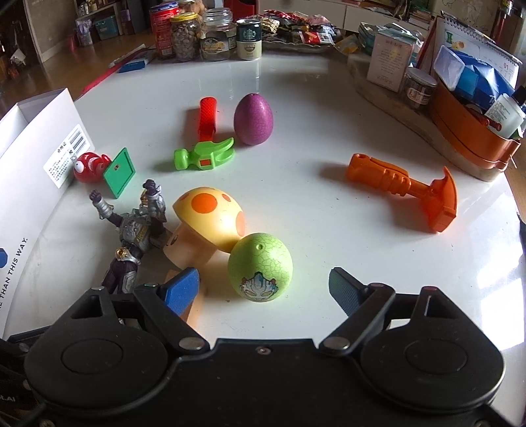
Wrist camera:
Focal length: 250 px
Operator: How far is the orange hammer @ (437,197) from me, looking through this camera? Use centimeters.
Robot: Approx. 22.4 cm
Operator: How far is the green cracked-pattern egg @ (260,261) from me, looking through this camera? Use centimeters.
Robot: Approx. 15.1 cm
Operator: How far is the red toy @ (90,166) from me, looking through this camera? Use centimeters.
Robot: Approx. 24.3 cm
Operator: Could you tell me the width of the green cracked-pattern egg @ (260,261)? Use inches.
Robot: Approx. 1.7 in
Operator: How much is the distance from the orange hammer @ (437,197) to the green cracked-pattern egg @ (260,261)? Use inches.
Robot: Approx. 8.4 in
